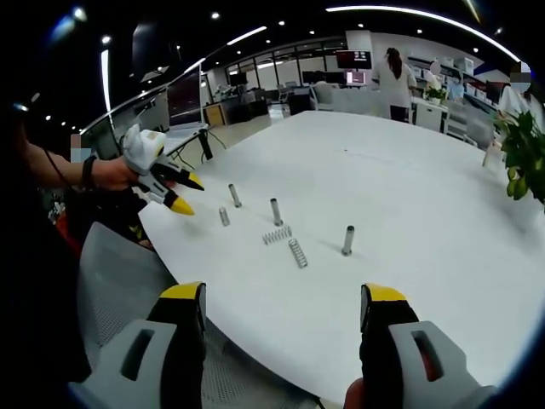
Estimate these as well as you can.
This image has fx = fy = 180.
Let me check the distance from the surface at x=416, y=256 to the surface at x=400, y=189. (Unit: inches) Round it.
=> 8 in
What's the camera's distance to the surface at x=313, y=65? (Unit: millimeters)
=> 4323 mm
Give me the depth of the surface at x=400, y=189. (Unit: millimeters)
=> 365 mm
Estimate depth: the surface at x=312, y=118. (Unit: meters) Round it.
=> 0.94 m
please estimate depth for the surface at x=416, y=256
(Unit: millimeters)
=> 233 mm
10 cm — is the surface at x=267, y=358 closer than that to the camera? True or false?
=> false
